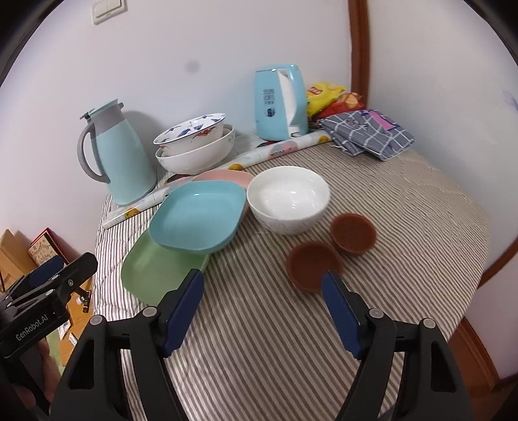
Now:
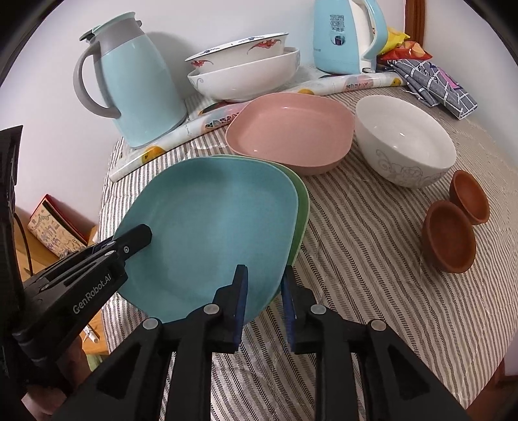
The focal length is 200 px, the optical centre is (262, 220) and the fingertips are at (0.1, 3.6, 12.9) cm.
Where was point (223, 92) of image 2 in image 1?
[179, 170]
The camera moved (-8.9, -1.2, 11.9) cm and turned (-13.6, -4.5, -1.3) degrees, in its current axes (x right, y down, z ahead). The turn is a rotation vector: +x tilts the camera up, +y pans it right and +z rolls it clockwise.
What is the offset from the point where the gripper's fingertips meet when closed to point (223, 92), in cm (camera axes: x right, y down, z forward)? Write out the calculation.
Match in image 1: (179, 170)
Lens distortion: too large to triangulate
Depth: about 24.6 cm
Right of the camera: about -5.8 cm
Down from the camera: about -18.8 cm
Offset = (right, down, depth) - fingertips = (-5.8, -18.8, 24.6) - (0.1, 3.6, 12.9) = (-5.9, -22.4, 11.7) cm
Between the fingers? no
